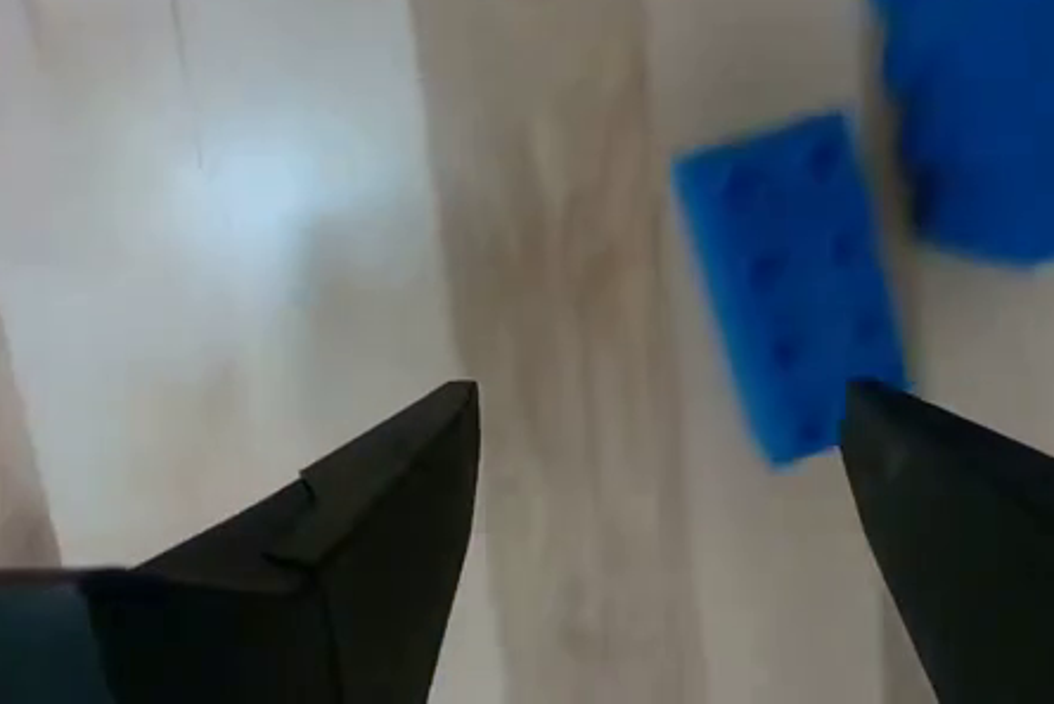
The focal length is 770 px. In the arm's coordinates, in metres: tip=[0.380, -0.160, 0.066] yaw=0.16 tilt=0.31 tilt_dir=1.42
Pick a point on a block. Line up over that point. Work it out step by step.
Block: at (773, 186)
Spot straight below the gripper: (609, 359)
Error right in the picture: about 0.027 m
Error up in the picture: about 0.035 m
Picture right, in the arm's axes = (cos(yaw), sin(yaw)) = (cos(0.16), sin(0.16)) = (0.987, 0.159)
Picture up, in the arm's axes = (-sin(yaw), cos(yaw)) = (-0.159, 0.987)
Move = error right * picture right + error up * picture up = 0.027 * (0.987, 0.159) + 0.035 * (-0.159, 0.987) = (0.021, 0.039) m
New position = tip + move = (0.380, -0.160) + (0.021, 0.039) = (0.401, -0.121) m
Length of the move = sqrt(0.021^2 + 0.039^2) = 0.044 m
Lined up before the move (within 0.02 m)? 0.044 >= 0.02, so no
